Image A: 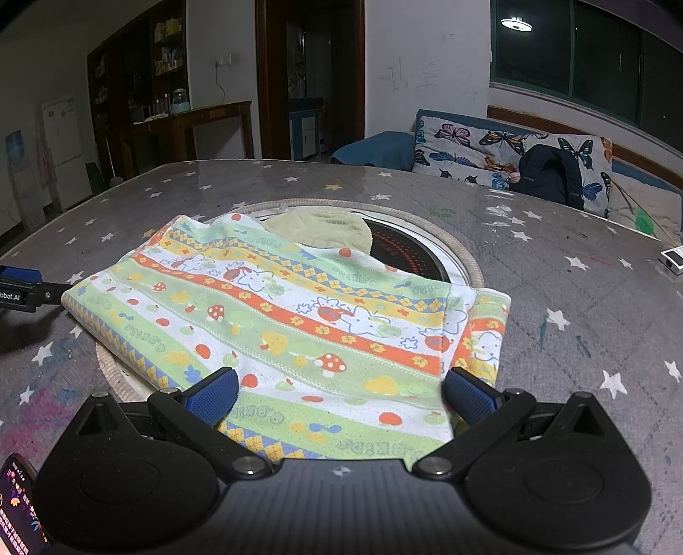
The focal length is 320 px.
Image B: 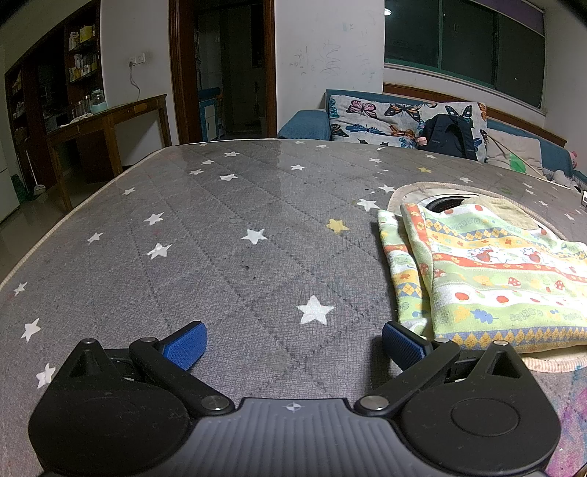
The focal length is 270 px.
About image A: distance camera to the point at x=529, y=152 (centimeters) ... 107.1
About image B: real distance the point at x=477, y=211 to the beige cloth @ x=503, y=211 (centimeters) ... 5.7
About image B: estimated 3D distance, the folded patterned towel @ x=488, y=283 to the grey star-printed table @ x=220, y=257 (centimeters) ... 19.8
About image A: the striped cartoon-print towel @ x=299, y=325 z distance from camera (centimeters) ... 16.9
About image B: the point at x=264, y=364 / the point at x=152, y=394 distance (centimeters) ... 8.1
